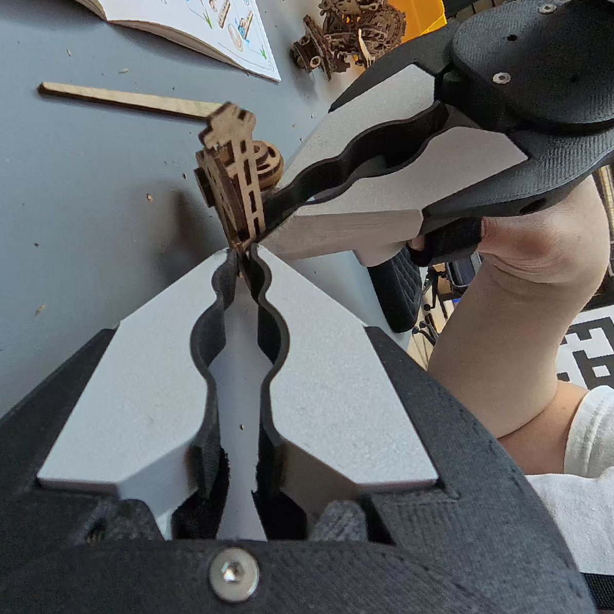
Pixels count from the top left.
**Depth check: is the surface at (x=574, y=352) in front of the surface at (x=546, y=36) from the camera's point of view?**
No

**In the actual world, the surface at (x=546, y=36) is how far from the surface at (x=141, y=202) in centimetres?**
16.5

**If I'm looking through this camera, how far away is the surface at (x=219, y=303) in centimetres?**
10.4

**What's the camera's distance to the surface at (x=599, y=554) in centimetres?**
26.3

